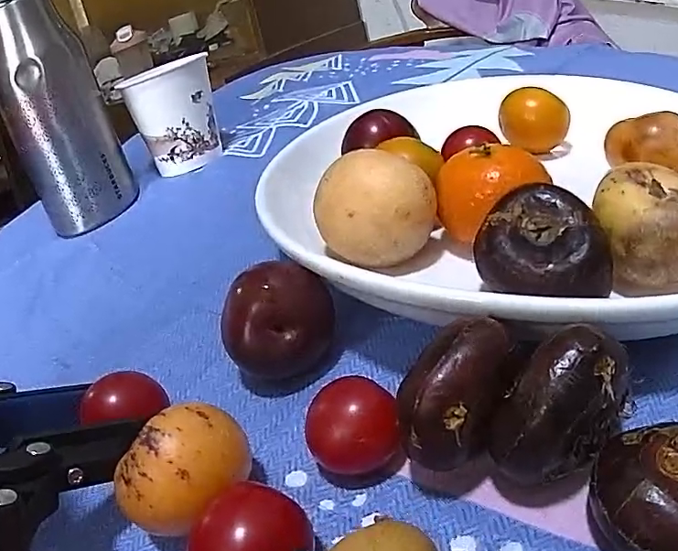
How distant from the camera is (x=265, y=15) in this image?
117.3 cm

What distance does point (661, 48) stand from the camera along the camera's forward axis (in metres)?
1.090

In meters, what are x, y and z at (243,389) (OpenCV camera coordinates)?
(-0.034, 0.040, 0.197)

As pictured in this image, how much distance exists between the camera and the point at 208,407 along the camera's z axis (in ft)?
0.487

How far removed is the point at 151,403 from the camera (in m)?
0.175

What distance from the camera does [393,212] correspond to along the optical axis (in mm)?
197

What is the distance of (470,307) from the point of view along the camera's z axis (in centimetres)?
14.6

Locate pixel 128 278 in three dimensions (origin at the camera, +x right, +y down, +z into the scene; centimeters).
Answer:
(-11.5, -0.3, 29.5)

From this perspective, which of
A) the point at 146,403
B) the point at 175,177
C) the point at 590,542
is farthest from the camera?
the point at 175,177

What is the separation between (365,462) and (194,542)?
5.0 cm

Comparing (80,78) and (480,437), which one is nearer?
(480,437)

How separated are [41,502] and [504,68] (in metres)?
0.470

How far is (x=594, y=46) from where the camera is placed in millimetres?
492

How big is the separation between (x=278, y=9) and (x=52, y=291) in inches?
42.65

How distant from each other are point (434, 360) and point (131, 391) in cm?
10.2

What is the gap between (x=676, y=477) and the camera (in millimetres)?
105

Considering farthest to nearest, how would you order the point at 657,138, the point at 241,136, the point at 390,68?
the point at 390,68 > the point at 241,136 > the point at 657,138

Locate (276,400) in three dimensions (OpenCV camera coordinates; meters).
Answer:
(-0.021, 0.042, 0.188)

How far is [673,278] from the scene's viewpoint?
0.162m

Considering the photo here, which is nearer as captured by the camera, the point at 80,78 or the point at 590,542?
the point at 590,542

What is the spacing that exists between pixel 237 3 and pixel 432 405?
4.147 ft

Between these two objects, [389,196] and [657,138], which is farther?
[657,138]

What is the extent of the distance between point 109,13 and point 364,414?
202.7cm
